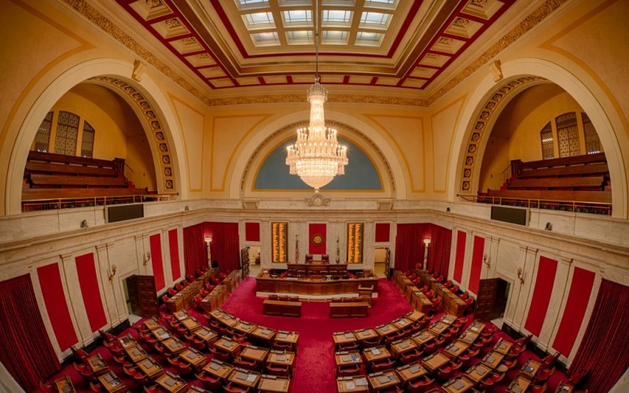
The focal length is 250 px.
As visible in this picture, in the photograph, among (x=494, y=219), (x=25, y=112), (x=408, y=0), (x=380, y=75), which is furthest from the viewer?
(x=380, y=75)

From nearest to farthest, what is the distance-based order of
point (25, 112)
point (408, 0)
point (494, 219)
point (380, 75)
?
point (25, 112), point (408, 0), point (494, 219), point (380, 75)

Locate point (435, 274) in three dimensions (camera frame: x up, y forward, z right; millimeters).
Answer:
(-3725, 11969, 5746)

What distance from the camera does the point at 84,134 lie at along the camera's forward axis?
10352 mm

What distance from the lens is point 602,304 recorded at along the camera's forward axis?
5645 millimetres

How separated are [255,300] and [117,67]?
9519mm

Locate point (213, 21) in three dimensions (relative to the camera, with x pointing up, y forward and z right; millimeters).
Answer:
(5141, 7387, -2969)

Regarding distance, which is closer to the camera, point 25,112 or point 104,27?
point 25,112

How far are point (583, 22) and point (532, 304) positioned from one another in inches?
287

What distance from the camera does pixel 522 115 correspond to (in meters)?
11.0

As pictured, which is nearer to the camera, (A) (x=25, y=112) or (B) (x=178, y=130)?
(A) (x=25, y=112)

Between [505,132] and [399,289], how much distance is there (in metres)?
8.97

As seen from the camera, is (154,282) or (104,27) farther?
(154,282)

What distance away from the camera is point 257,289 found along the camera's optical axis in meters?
11.2

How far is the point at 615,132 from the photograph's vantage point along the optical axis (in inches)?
206

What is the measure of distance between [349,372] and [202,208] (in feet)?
33.3

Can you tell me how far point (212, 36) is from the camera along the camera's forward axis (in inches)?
303

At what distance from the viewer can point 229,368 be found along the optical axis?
5.87 metres

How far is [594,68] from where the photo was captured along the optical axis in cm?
548

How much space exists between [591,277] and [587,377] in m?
2.19

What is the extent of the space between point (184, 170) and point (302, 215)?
600 centimetres

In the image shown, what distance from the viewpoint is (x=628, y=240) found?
16.7 feet

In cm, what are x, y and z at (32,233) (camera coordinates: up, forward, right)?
(-84, 580, -650)
